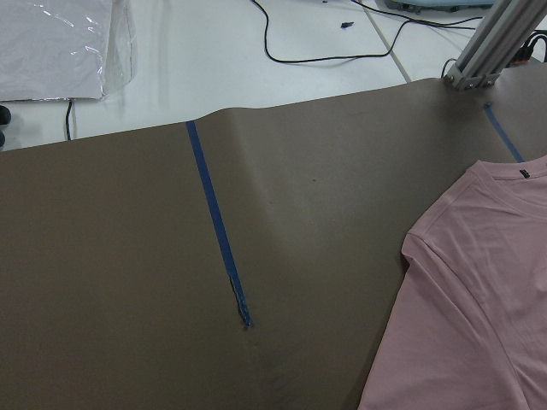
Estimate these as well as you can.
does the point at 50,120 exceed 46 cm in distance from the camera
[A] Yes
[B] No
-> [A] Yes
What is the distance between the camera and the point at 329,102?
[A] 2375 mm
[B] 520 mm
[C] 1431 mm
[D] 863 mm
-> [B] 520 mm
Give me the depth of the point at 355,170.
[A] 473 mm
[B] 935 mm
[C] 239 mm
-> [A] 473 mm
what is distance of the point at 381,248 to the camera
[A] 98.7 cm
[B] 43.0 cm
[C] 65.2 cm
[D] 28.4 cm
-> [B] 43.0 cm
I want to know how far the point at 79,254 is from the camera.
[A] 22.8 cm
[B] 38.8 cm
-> [B] 38.8 cm
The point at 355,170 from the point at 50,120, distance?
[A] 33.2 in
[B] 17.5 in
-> [B] 17.5 in
